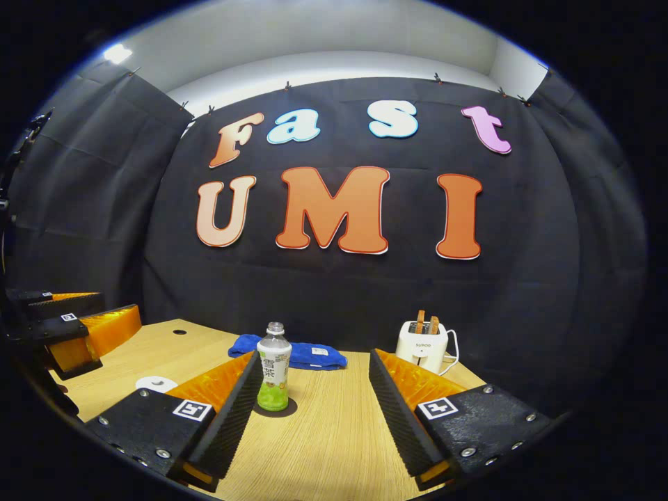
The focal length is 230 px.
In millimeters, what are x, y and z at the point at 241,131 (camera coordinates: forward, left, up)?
(865, 426, 658)

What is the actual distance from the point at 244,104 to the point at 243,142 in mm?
381

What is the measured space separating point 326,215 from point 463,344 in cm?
62.9

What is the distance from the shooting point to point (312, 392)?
0.403 m

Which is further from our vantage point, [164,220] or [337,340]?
[164,220]

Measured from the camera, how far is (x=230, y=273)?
74.9cm

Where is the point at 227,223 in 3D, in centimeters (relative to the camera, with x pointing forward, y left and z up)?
(77.9, 40.4, 12.3)

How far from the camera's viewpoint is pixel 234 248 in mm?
756

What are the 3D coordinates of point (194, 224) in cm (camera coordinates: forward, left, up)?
(82.8, 60.3, 13.5)

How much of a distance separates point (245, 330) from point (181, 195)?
0.805 m

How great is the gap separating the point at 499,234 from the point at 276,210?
28.85 inches

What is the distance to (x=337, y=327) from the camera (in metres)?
0.656

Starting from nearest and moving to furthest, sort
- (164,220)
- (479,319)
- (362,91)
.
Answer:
(479,319) < (362,91) < (164,220)

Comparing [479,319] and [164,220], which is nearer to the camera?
[479,319]

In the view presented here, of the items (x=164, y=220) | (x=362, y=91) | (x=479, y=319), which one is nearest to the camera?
(x=479, y=319)

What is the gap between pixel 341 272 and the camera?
660mm

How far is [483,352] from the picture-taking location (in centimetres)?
51.3

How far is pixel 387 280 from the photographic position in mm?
629

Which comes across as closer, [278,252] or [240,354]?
[240,354]

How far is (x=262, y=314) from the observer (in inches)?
27.82

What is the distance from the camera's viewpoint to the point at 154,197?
2.932 feet

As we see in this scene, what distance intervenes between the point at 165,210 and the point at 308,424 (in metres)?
1.199

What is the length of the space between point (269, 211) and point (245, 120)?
2.135ft
